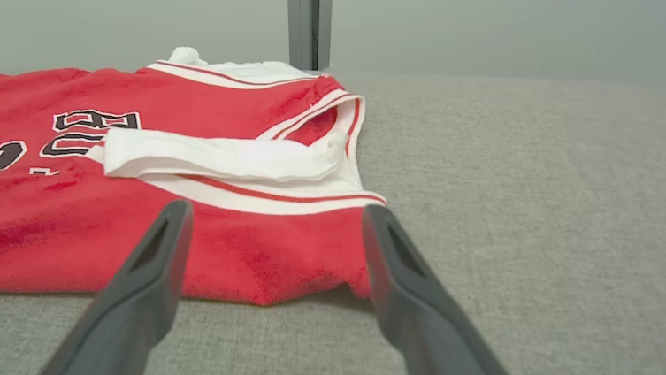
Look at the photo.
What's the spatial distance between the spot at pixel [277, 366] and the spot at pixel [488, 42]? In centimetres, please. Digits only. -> 61
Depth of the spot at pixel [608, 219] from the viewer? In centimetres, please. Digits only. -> 23
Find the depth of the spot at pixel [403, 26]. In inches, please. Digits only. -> 25
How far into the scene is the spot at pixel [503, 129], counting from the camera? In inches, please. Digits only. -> 12
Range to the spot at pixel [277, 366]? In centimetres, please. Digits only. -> 16
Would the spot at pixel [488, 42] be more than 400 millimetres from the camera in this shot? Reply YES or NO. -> YES
